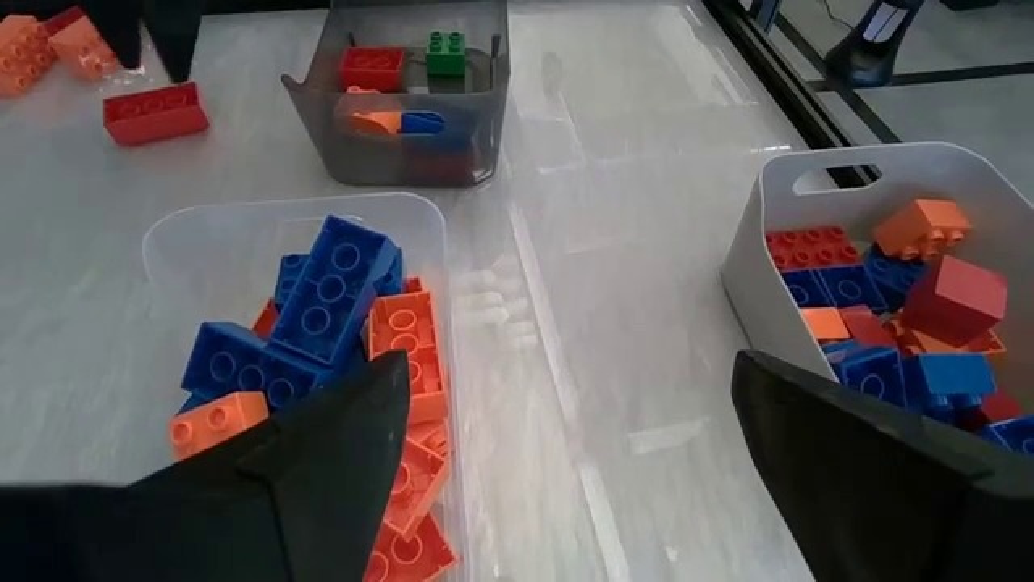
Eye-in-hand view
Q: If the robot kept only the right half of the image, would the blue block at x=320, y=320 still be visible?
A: No.
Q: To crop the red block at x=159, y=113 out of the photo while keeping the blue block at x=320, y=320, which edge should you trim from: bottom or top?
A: Top.
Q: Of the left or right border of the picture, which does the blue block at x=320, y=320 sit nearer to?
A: Left.
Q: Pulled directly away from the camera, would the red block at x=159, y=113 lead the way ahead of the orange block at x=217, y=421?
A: Yes.
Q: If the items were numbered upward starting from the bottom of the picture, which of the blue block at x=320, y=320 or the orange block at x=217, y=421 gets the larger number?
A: The blue block.
